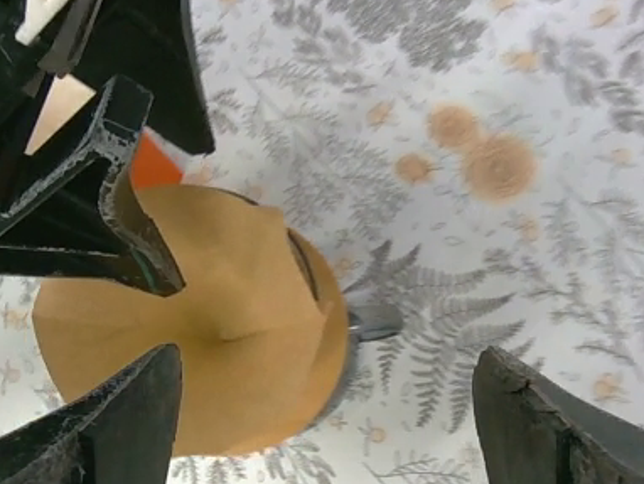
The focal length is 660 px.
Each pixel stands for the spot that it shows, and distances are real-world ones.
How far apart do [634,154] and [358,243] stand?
0.615 ft

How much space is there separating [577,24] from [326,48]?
0.171 metres

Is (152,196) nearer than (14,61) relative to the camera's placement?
No

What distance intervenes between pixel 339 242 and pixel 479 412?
0.976ft

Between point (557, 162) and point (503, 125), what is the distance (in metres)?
0.043

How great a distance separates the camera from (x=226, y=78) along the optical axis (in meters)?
0.474

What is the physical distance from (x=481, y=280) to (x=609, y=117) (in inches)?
5.44

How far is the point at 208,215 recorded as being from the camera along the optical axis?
0.265 meters

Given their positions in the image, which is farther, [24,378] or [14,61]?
[24,378]

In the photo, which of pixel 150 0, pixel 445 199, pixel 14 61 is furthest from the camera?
pixel 445 199

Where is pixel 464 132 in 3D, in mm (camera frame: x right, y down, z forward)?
(95, -72, 443)

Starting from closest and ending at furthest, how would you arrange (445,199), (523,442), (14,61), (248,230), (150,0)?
(523,442) < (14,61) < (150,0) < (248,230) < (445,199)

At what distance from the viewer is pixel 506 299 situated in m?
0.413

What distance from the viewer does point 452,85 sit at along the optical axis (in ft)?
1.482

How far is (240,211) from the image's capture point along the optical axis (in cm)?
25.8

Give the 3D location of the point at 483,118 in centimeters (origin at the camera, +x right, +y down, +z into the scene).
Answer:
(10.7, -8.1, 44.3)

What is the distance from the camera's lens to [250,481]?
0.405 meters

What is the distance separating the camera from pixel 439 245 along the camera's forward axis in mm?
426

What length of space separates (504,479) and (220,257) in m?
0.176

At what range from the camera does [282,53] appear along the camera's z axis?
1.553 ft

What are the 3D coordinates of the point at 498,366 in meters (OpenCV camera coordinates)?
(0.035, 0.025, 0.128)

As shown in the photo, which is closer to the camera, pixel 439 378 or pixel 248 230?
pixel 248 230

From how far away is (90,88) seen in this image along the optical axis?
27.3 cm
